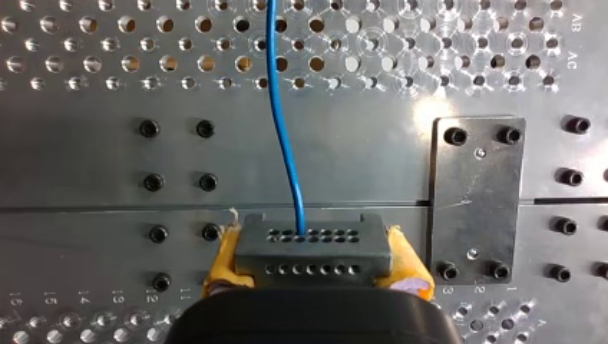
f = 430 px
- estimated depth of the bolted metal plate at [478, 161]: 10 in.
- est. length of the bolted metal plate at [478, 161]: 4 in.
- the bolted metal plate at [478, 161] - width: 2 in.
